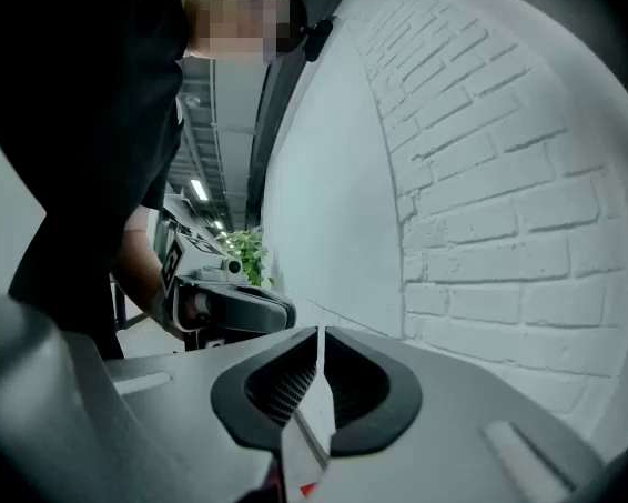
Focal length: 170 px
- What depth does the camera see pixel x=310, y=143 at?
- Pixel x=310, y=143 sits about 85.5 centimeters away.
- What distance is there between pixel x=249, y=215 and pixel x=442, y=343?
- Somewhere around 524.2 centimeters.
- Between pixel x=250, y=140 and pixel x=442, y=343, which is further from where the shot was taken?
- Pixel x=250, y=140 is the farther one.
- Which one is less deep in the scene, pixel x=374, y=295 or pixel x=249, y=215?
- Pixel x=374, y=295 is the nearer one.
